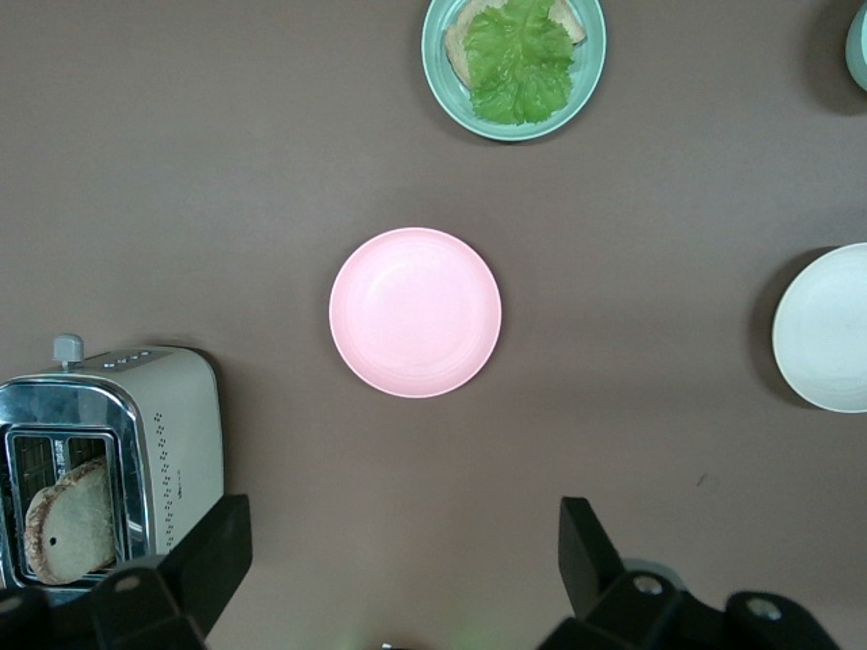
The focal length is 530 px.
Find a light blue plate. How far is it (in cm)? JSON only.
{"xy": [453, 95], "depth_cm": 57.8}
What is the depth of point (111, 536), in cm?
51.0
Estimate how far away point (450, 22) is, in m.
0.568
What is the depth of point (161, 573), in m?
0.115
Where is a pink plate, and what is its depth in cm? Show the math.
Location: (416, 312)
Opposite edges: (329, 312), (500, 312)
Span in the image = 500 - 329 = 171 px
Real span ≈ 20.1 cm
Distance from the camera = focal length · real span / span in the image = 530 · 20.1 / 171 = 62.3 cm
